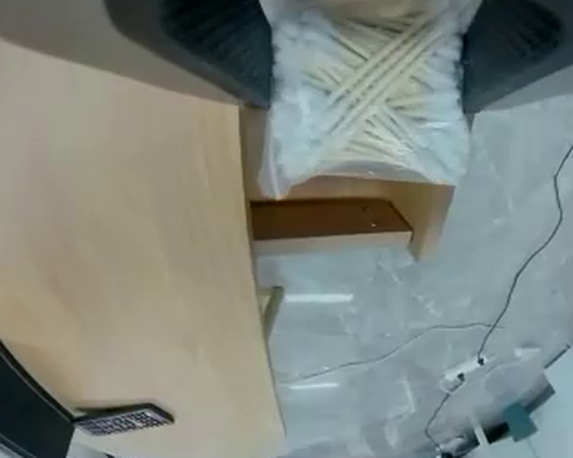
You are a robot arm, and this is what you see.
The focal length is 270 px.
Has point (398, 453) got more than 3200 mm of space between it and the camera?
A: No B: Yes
A: No
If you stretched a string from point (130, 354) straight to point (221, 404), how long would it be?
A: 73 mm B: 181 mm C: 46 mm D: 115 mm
D: 115 mm
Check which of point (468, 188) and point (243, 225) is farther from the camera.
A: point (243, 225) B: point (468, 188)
B: point (468, 188)
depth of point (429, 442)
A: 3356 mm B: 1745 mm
B: 1745 mm
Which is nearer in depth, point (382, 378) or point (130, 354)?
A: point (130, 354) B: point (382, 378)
A: point (130, 354)
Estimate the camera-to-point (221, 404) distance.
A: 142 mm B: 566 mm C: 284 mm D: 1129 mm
C: 284 mm
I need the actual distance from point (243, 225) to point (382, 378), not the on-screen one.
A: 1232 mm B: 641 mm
A: 1232 mm
